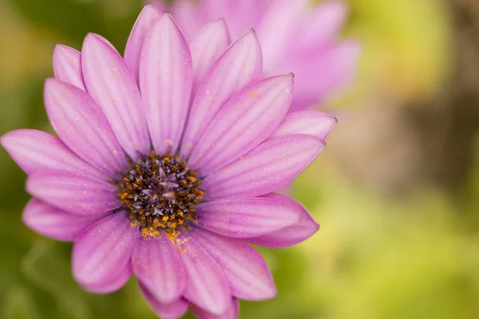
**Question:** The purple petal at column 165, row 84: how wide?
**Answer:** 0.8 cm

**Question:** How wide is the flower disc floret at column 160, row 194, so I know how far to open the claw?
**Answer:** 1.4 cm

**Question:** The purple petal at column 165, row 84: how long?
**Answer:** 2.3 cm

